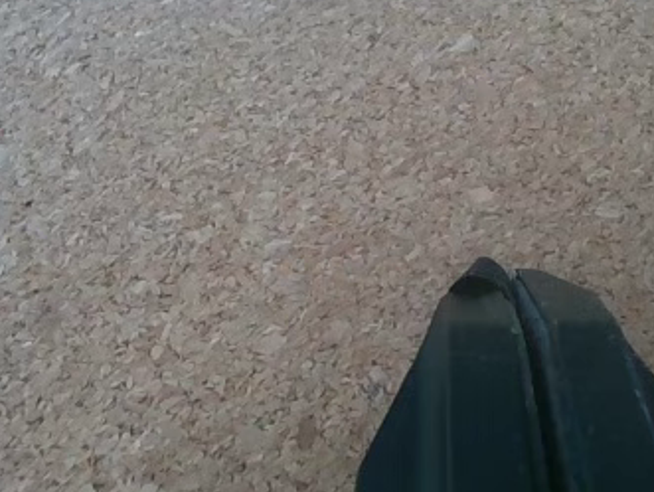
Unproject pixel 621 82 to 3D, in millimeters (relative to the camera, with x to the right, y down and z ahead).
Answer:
(49, -27, 123)

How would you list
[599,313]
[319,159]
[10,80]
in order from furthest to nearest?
[10,80]
[319,159]
[599,313]

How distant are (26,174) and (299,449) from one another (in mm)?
74

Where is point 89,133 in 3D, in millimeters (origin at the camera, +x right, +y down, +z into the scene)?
(-41, -20, 145)

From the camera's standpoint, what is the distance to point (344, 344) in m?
0.107

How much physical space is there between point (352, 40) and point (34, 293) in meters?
0.069

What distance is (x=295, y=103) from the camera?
138 millimetres

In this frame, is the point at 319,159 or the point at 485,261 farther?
the point at 319,159

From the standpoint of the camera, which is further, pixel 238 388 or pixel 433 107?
pixel 433 107

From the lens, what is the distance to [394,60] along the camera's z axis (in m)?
0.139

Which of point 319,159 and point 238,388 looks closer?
point 238,388

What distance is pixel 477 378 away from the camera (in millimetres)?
74

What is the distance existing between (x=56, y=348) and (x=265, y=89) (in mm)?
56

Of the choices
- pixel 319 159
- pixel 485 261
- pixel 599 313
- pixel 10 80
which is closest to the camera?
pixel 599 313

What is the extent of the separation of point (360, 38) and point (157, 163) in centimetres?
4.3

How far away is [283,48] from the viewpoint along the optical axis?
0.147m

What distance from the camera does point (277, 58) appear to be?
0.146 m

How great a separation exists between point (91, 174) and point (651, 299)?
9.3 centimetres

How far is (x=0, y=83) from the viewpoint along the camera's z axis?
16.0 centimetres

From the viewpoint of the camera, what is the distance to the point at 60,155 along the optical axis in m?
0.143

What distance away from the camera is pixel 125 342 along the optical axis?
116 millimetres

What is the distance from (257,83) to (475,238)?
5.3cm

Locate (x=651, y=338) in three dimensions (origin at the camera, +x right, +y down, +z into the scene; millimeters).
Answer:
(42, 12, 97)
